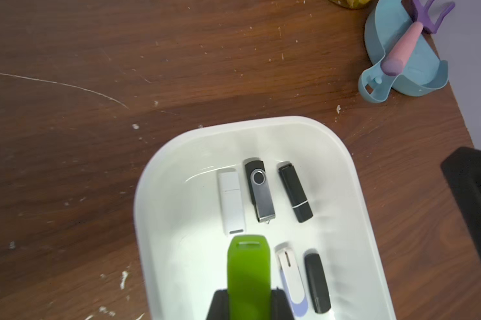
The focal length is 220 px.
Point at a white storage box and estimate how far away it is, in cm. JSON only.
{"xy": [158, 168], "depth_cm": 13.6}
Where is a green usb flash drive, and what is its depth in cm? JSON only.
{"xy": [249, 273], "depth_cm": 8.4}
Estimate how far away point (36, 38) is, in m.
0.179
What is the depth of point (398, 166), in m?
0.286
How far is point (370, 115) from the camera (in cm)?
28.4
